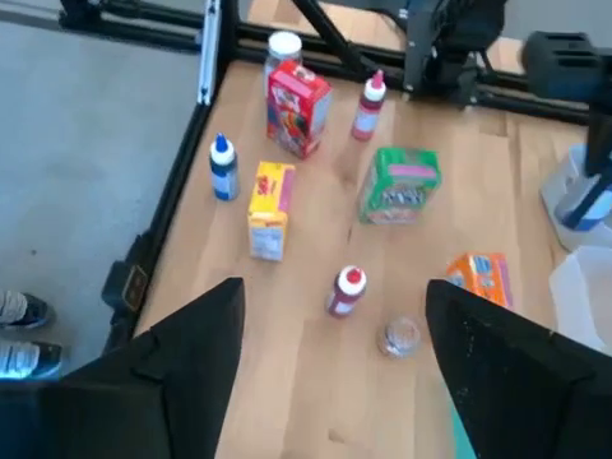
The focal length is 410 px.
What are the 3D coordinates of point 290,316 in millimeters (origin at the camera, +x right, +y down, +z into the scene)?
(-19, 107, 508)

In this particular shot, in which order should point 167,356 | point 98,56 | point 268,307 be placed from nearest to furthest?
1. point 167,356
2. point 268,307
3. point 98,56

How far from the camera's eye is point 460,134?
2.187 ft

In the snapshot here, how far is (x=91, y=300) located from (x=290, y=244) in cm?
104.8

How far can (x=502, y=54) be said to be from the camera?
0.76 meters

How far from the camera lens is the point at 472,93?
677 millimetres

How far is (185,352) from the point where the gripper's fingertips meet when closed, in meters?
0.05

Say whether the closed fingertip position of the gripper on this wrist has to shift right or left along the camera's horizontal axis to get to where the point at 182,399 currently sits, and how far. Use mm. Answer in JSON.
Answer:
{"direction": "left", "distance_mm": 29}

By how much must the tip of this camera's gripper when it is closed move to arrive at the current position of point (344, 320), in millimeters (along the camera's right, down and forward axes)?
(38, 94, 402)

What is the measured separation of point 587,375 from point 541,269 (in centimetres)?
58.2

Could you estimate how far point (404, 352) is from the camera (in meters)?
0.46

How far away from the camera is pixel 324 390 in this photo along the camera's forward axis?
47.2 centimetres

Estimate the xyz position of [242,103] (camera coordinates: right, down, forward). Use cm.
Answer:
(-10.0, -19.9, 65.5)

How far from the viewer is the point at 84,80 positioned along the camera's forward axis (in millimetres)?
1729

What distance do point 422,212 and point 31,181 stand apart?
4.875ft

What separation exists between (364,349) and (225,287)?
429 mm

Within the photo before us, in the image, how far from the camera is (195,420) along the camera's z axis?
0.231 feet

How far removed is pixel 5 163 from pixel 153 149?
537mm

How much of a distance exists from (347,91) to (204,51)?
0.771 ft

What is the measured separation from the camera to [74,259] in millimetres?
1382

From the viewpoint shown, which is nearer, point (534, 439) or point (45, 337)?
point (534, 439)

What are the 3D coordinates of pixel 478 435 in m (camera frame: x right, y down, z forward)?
(0.035, 0.041, 0.083)

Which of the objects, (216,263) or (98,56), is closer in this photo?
(216,263)

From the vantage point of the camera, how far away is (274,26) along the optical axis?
0.73m

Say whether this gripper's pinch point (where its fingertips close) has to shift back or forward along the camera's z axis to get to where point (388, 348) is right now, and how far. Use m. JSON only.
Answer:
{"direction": "forward", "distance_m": 0.365}

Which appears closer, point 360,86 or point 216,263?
point 216,263

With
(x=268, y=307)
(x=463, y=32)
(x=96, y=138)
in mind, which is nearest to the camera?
(x=268, y=307)
